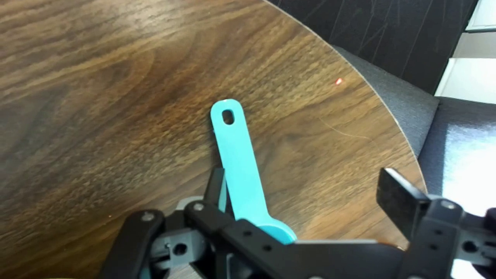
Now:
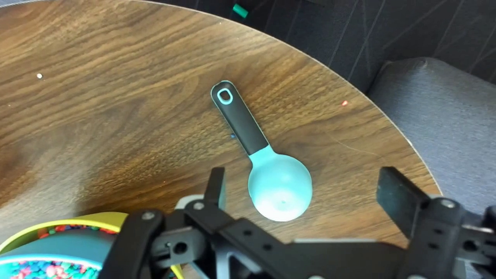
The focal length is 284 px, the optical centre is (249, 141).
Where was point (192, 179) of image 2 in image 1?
[153, 204]
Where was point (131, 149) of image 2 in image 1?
[46, 175]
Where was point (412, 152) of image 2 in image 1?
[398, 130]
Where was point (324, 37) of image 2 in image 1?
hidden
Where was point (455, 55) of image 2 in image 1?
[344, 43]
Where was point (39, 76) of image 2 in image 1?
out of view
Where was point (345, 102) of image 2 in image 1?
[339, 80]
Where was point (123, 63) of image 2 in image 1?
[15, 29]
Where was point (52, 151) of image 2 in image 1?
out of view
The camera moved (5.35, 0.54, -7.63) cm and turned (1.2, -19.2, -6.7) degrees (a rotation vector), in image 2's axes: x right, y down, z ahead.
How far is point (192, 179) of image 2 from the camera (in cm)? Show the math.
Match in image 1: (153, 204)
Lens distortion: small
Corrected for the turn = (153, 204) rotated by (-1.2, 19.2, 6.7) degrees = (245, 201)
Parallax in x = 245 − 192 = 53 px
Pixels from centre = 245 − 249 = -4 px
Depth = (focal length × move right − pixels from centre × move ahead) ÷ parallax = (284 × 5.35 − (-4) × (-7.63)) ÷ 53 = (1519.4 − 30.52) ÷ 53 = 1488.88 ÷ 53 = 28.1 cm
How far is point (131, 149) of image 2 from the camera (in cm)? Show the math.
Match in image 1: (46, 175)
Lens distortion: small
Corrected for the turn = (46, 175) rotated by (-1.2, 19.2, 6.7) degrees = (163, 160)
Parallax in x = 163 − 131 = 32 px
Pixels from centre = 163 − 249 = -86 px
Depth = (focal length × move right − pixels from centre × move ahead) ÷ parallax = (284 × 5.35 − (-86) × (-7.63)) ÷ 32 = (1519.4 − 656.18) ÷ 32 = 863.22 ÷ 32 = 27.0 cm
